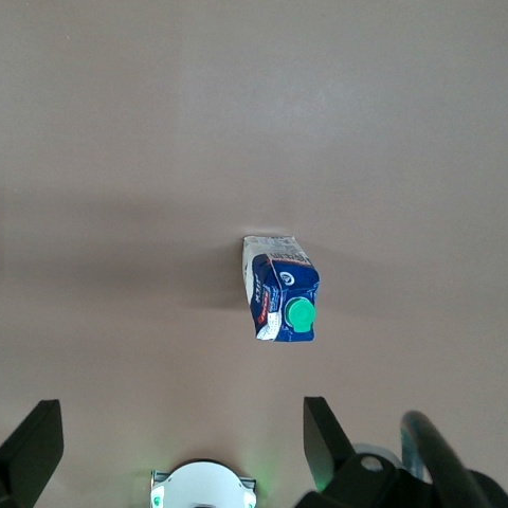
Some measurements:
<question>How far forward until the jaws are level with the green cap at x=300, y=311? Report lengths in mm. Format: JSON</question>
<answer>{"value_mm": 256}</answer>
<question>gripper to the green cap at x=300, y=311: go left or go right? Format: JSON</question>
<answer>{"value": "right"}</answer>
